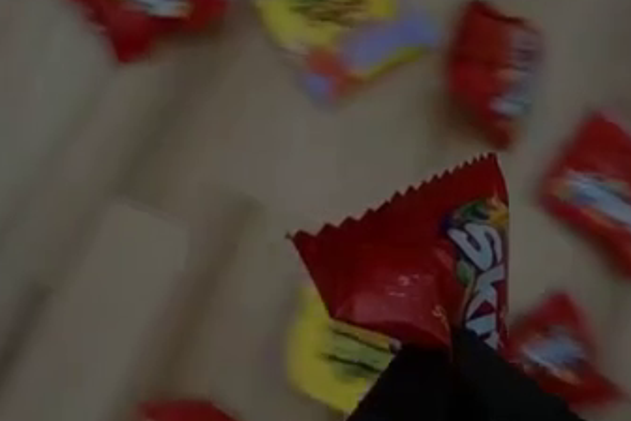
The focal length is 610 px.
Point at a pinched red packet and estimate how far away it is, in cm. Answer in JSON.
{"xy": [494, 51], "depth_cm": 32.4}
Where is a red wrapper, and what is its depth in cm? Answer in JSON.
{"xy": [408, 267], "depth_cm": 9.9}
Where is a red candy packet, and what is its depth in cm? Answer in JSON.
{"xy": [553, 346], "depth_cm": 30.8}
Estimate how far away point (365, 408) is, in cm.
7.4
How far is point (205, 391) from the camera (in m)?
0.283
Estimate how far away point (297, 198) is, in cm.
30.8
